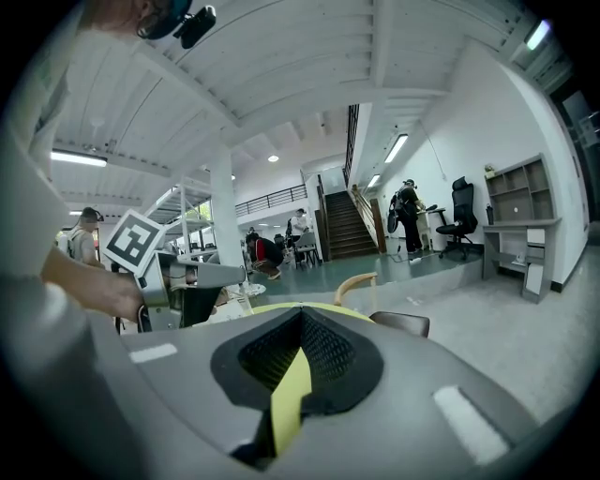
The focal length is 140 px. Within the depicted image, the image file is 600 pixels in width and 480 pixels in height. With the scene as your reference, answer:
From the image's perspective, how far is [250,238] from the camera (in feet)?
8.898

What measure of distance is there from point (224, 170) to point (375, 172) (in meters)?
4.436

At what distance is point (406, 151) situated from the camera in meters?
2.642

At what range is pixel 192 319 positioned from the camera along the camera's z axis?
156mm

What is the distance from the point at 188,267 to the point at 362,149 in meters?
3.458

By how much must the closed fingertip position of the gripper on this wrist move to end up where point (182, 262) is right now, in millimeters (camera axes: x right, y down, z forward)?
(-134, -22, 28)

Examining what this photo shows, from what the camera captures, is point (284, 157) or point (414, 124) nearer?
point (414, 124)

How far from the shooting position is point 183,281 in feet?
0.434

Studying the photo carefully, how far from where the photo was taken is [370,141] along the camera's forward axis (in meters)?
2.337

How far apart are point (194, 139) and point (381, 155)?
4.101 meters

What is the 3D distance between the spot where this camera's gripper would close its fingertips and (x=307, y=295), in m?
1.701

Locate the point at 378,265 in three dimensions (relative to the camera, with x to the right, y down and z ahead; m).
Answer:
(1.229, 0.485, 2.124)

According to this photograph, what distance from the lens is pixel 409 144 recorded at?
2.443 meters

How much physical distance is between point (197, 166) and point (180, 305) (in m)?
2.733

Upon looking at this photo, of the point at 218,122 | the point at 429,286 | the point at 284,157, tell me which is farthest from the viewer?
the point at 284,157

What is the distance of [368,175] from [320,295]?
4.367 m

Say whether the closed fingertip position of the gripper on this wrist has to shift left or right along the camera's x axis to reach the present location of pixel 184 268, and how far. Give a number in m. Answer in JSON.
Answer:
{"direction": "left", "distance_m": 0.133}

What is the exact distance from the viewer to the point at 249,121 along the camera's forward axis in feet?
5.203

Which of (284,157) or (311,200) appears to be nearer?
(311,200)

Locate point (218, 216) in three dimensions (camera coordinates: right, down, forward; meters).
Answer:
(-1.110, -0.265, 1.698)

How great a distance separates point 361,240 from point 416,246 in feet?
4.470

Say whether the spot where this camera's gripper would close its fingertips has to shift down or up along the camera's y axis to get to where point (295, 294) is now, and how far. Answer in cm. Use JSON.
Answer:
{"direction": "down", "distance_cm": 69.6}

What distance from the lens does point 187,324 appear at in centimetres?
14.7

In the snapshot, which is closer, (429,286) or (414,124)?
(429,286)

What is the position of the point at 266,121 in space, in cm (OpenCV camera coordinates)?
(-48.9, -155.0, 156.9)

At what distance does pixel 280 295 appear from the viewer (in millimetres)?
1782

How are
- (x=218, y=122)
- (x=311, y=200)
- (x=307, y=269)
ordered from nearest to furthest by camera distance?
(x=218, y=122), (x=307, y=269), (x=311, y=200)
